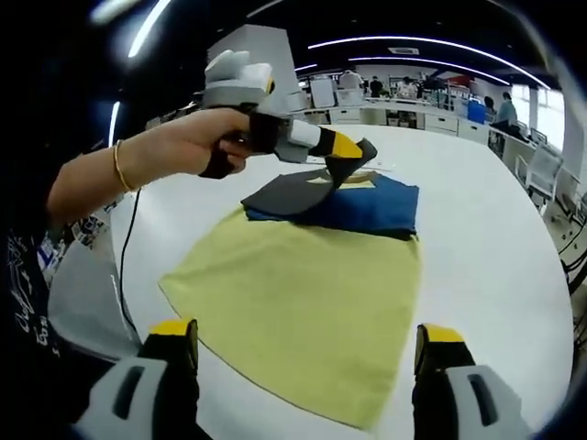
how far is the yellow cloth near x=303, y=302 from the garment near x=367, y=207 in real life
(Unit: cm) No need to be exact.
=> Approx. 19 cm.
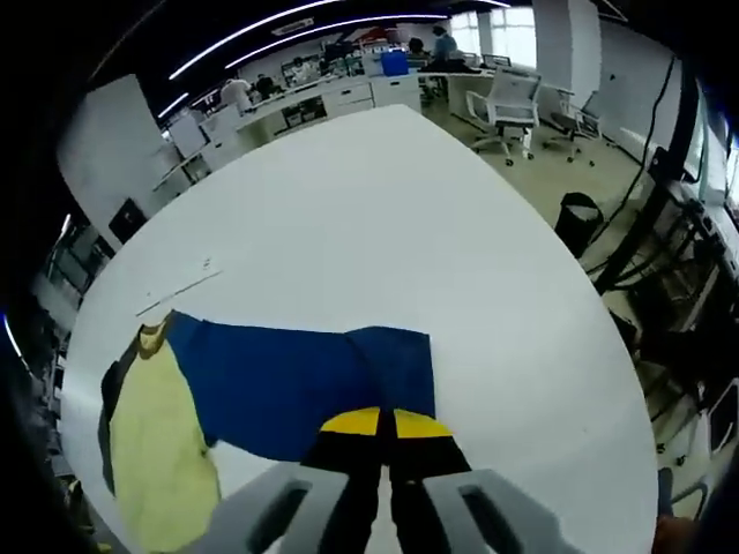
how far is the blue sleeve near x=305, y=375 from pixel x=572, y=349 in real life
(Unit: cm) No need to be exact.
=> Approx. 24 cm.
